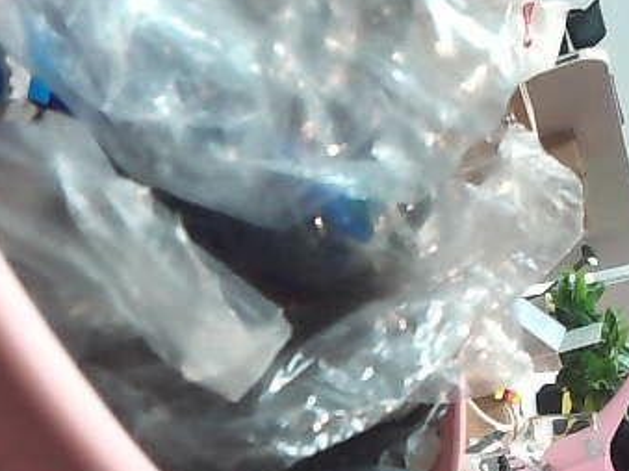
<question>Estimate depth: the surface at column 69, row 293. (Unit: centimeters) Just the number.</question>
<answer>12.7</answer>
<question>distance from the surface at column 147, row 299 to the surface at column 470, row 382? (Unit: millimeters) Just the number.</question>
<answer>111</answer>
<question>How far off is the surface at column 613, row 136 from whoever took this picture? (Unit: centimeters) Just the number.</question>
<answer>137.0</answer>
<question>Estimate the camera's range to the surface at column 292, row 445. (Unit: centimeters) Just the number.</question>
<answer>14.3</answer>
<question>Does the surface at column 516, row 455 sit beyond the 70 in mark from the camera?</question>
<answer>No</answer>
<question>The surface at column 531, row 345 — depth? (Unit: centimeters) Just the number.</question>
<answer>139.0</answer>
